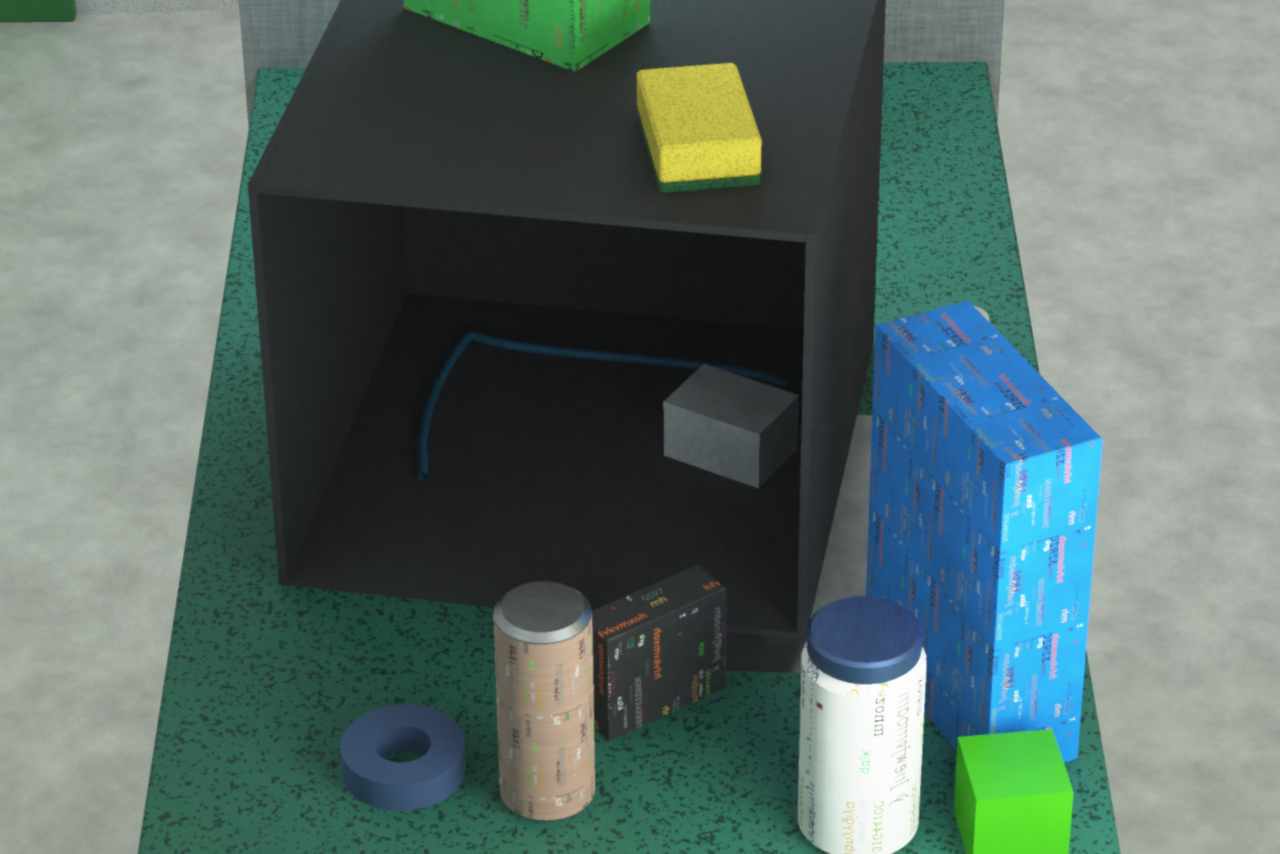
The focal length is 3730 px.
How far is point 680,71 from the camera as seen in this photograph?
83.57 inches

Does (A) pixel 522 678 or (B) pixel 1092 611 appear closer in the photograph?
(A) pixel 522 678

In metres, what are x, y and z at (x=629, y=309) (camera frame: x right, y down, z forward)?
(-0.007, -0.078, 2.473)

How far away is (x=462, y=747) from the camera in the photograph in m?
2.09

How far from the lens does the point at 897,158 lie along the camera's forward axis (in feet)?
8.69

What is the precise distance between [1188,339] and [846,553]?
1.85 m

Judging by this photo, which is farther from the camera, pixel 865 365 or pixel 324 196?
pixel 865 365

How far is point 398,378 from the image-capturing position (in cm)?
241.5

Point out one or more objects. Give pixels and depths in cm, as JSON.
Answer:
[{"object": "sponge", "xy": [698, 128], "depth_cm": 207.1}]

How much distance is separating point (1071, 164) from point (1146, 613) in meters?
0.85

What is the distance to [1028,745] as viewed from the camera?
203.8cm

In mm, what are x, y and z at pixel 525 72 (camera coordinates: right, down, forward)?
(-67, -208, 2184)

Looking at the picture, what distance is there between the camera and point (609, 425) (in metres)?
2.37

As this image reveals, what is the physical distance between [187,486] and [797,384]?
154.0 cm

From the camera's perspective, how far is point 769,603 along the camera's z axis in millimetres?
2219

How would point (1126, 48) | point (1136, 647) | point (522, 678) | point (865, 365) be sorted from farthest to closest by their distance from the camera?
point (1126, 48) > point (1136, 647) > point (865, 365) > point (522, 678)

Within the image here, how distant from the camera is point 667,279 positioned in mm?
2454

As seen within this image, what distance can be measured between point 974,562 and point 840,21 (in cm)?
38.2
